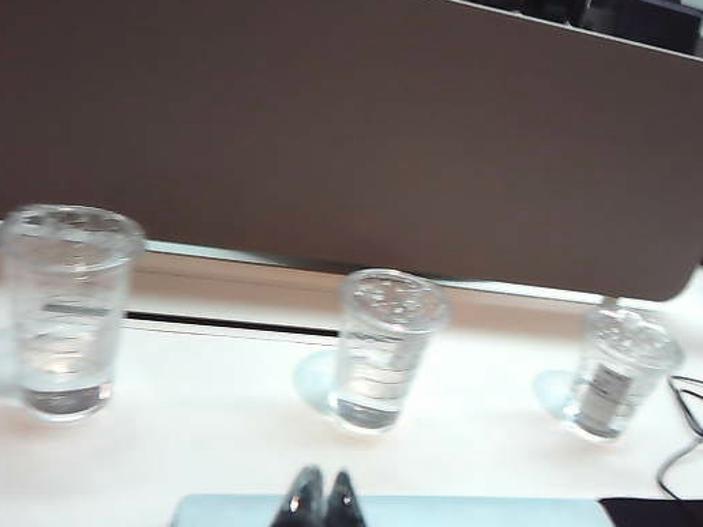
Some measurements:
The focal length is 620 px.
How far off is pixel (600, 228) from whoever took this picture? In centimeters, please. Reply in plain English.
Along the camera's viewing axis, pixel (600, 228) is 78.2 centimeters out.
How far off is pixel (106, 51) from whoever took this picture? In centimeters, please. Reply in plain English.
Along the camera's viewing axis, pixel (106, 51) is 62.0 centimeters out.
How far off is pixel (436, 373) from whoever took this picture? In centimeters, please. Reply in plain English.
Along the camera's viewing axis, pixel (436, 373) is 64.2 centimeters out.
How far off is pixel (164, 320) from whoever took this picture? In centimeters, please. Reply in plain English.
Along the camera's viewing axis, pixel (164, 320) is 63.2 centimeters out.
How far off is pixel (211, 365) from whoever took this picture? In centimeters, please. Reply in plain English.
Along the camera's viewing axis, pixel (211, 365) is 58.5 centimeters out.
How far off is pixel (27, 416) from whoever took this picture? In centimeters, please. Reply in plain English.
Along the camera's viewing axis, pixel (27, 416) is 49.2 centimeters out.
